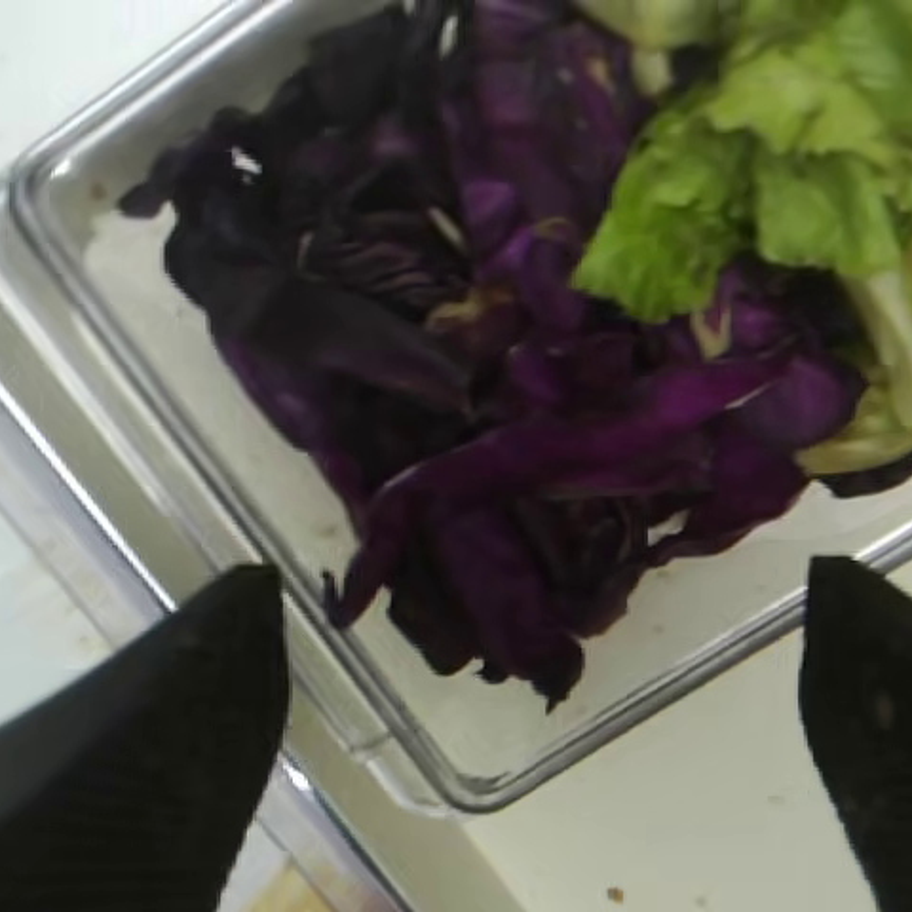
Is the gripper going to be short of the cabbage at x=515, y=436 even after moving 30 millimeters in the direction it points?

Yes

